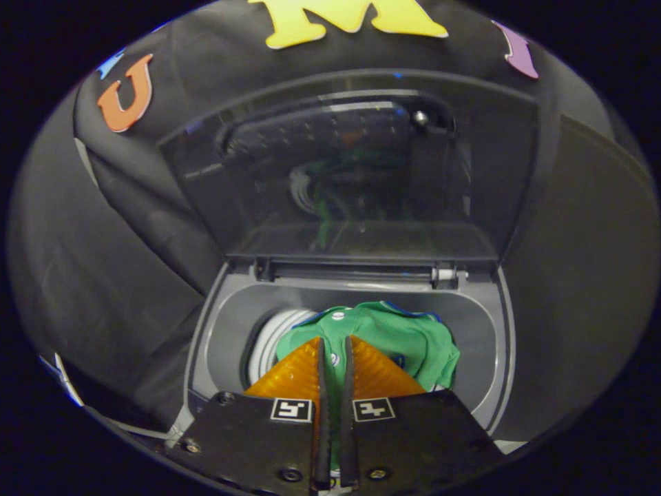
**Question:** Estimate the camera's range to the washing machine seen at x=222, y=331. Report lengths in centimetres. Tell me briefly.
**Answer:** The washing machine seen at x=222, y=331 is at a depth of 21.3 cm.

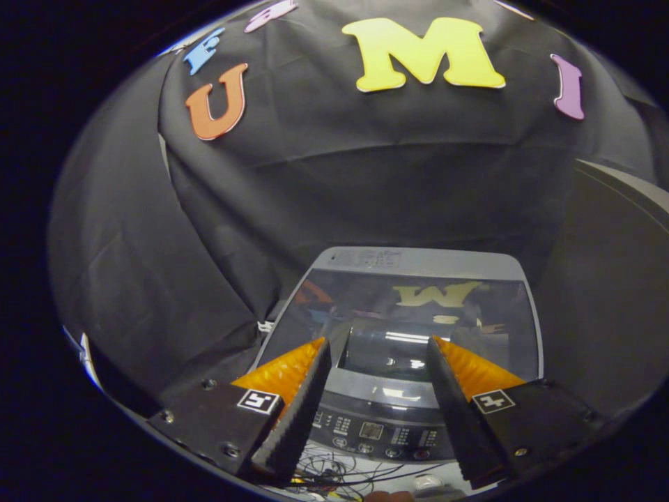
**Question:** Estimate the camera's range to pixel x=226, y=314. Report lengths in centimetres. Tell me briefly.
**Answer:** Pixel x=226, y=314 is at a depth of 94.4 cm.

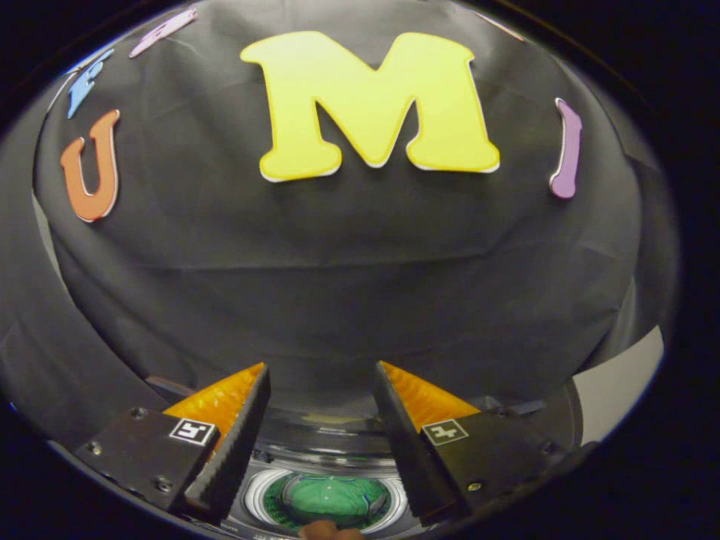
**Question:** Estimate the camera's range to pixel x=338, y=268. Report lengths in centimetres. Tell me briefly.
**Answer:** Pixel x=338, y=268 is at a depth of 38.7 cm.

